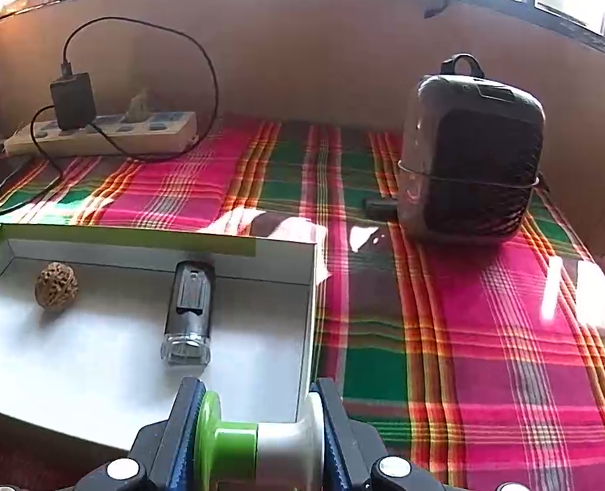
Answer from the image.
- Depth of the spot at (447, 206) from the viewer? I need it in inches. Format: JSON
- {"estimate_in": 11.4}
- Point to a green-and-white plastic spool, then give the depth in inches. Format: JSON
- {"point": [260, 457], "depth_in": 3.4}
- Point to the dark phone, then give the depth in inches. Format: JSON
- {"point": null, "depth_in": null}
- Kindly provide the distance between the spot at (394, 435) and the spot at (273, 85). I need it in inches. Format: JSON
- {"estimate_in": 17.5}
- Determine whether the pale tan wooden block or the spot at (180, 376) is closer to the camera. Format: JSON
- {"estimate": null}
